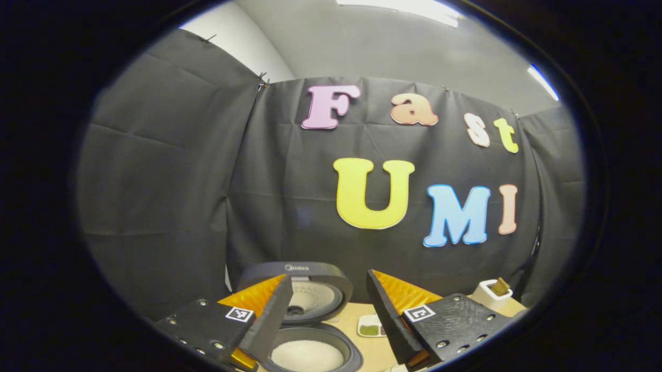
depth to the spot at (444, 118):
69.8 cm
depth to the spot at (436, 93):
74.1 cm
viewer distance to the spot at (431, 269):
60.0 cm
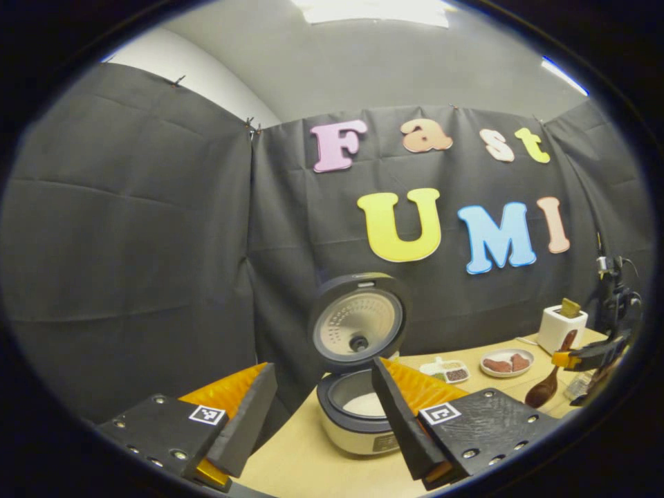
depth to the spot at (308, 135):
109.5 cm
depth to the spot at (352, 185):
97.6 cm
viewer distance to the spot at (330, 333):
47.1 cm
